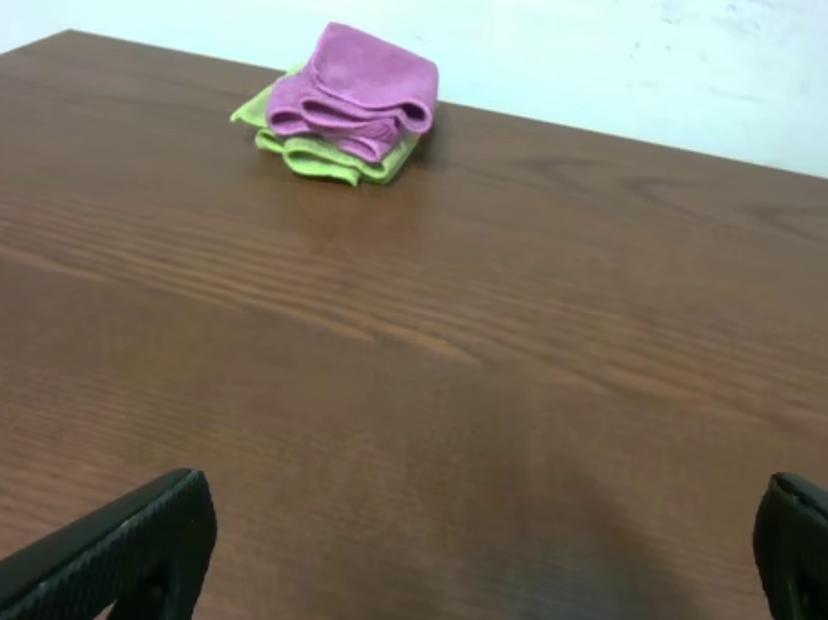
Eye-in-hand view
The estimated depth of the purple cloth seen at x=356, y=99 from the camera is 429 millimetres.
For alignment with the purple cloth seen at x=356, y=99, the direction of travel is left.
Relative to where the jaws point in the wrist view, the purple cloth seen at x=356, y=99 is 10 millimetres up.
